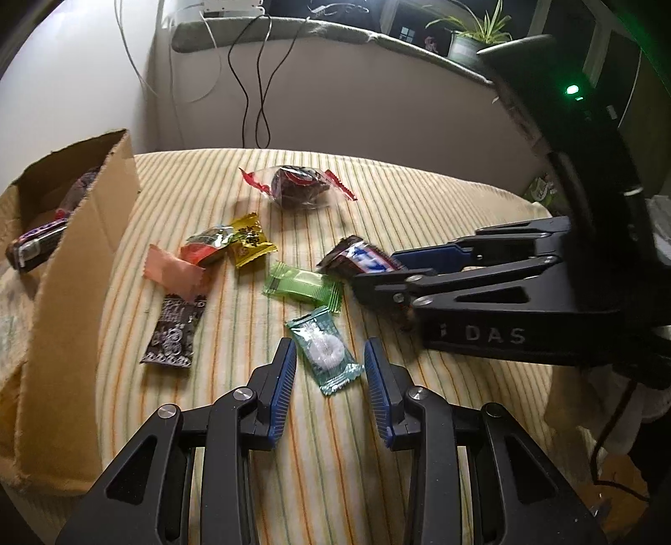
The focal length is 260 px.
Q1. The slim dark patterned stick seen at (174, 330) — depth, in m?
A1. 0.113 metres, roughly.

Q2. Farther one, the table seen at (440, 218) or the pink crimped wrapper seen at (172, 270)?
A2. Farther: the table

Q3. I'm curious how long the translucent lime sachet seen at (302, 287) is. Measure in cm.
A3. 4.8 centimetres end to end.

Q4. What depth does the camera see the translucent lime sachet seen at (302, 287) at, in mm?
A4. 152 millimetres.

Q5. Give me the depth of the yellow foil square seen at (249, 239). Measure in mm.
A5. I'd say 160 millimetres.

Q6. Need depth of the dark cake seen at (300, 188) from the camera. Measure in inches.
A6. Around 7.2 inches.

